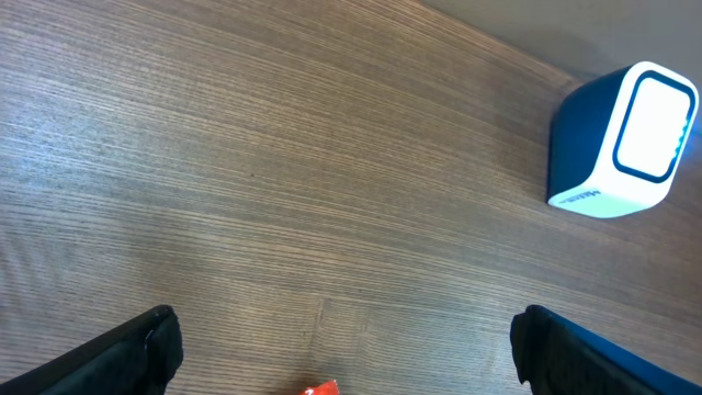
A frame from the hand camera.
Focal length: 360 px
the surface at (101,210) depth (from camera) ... 8.9 inches
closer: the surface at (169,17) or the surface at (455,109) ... The surface at (169,17)
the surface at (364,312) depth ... 10.6 inches
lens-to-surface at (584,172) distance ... 11.9 inches
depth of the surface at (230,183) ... 10.0 inches
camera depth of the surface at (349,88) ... 11.7 inches
